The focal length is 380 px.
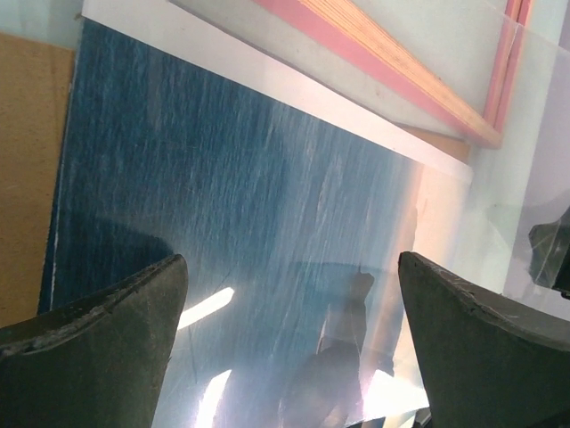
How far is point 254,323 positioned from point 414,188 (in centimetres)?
18.1

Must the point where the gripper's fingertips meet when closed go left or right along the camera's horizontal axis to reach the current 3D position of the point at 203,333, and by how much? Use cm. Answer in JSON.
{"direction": "left", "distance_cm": 3.8}

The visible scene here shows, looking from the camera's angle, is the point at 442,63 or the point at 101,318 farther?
the point at 442,63

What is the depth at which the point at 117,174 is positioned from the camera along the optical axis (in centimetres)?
12.9

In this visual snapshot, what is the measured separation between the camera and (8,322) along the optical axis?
0.375 ft

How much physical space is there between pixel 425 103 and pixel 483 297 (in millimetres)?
216

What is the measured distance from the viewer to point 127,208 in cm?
13.4

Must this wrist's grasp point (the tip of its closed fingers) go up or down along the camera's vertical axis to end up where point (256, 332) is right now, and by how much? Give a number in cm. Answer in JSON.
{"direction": "down", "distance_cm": 4.3}

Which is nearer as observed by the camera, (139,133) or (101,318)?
(101,318)

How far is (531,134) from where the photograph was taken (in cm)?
59.7

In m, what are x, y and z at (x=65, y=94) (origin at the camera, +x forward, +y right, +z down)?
(0.114, -0.065, -0.036)

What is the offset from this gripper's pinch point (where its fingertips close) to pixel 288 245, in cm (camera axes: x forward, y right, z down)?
(5.4, 0.1, -0.2)

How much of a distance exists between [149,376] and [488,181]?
0.459m

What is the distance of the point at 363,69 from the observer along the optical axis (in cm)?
22.3

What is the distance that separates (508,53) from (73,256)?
18.06 inches

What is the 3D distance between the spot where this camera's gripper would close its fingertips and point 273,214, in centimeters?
4.6

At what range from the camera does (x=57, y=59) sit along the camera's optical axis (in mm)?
111

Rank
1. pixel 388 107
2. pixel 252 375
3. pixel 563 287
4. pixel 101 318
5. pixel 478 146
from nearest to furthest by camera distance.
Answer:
1. pixel 101 318
2. pixel 252 375
3. pixel 388 107
4. pixel 563 287
5. pixel 478 146

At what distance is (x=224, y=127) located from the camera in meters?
0.158

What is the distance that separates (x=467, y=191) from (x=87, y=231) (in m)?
0.389

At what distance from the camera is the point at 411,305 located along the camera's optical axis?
0.134m

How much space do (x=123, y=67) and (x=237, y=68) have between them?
0.048 m

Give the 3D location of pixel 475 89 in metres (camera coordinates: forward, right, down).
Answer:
(0.375, 0.189, -0.124)

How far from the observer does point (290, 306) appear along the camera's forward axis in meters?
0.216

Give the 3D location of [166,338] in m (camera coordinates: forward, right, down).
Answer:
(0.147, -0.045, 0.048)

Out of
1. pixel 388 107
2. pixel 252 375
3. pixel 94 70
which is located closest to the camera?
pixel 94 70
